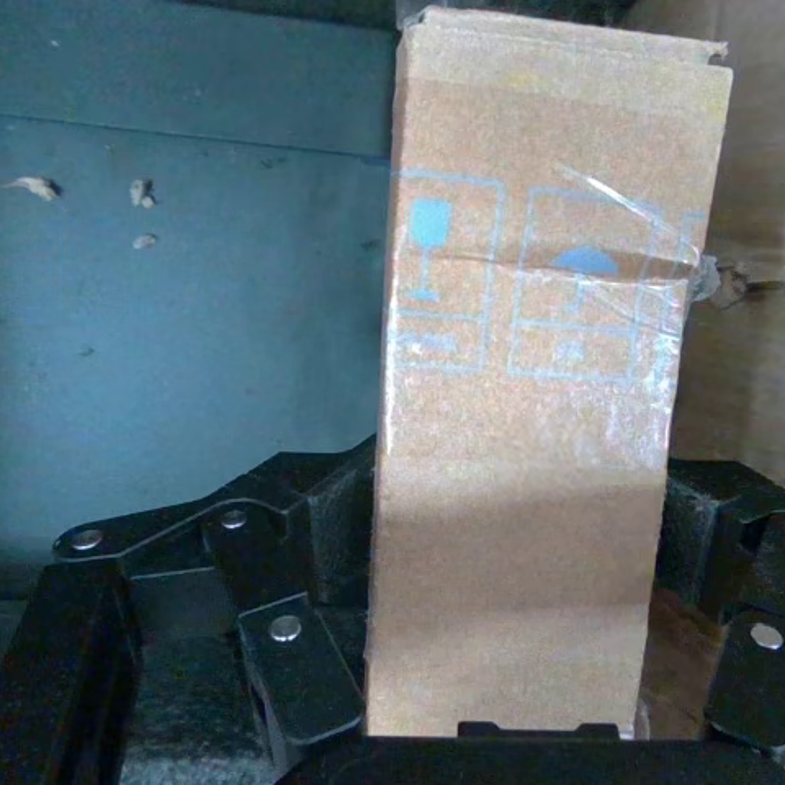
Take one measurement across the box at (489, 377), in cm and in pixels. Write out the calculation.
Physical span ≈ 5.1 cm
Edges: (384, 369), (673, 393)
Apparent span = √((673 - 384)² + (393 - 369)²) = 290 px
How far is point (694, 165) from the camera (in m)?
0.118
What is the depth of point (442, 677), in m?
0.130
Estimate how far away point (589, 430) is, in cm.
12.5
